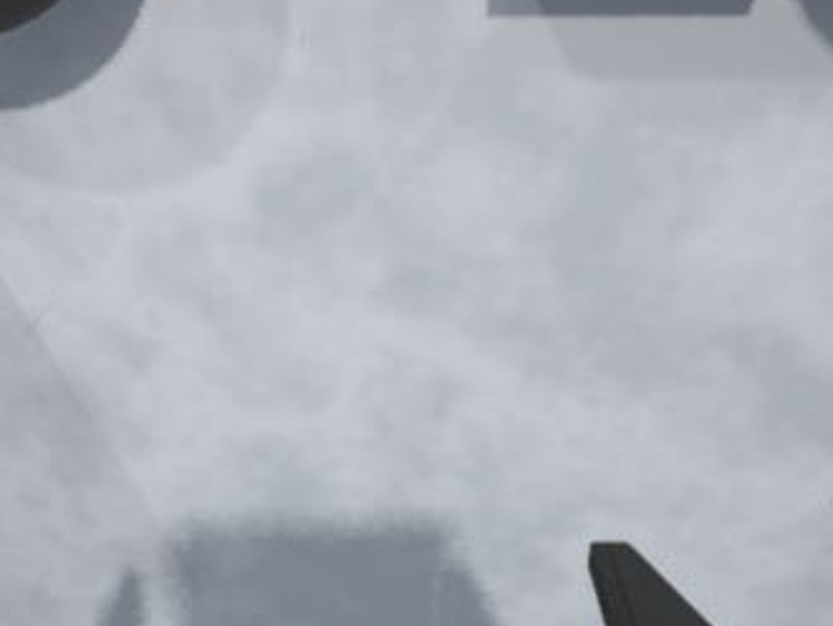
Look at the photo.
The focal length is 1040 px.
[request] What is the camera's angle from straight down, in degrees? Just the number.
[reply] 34
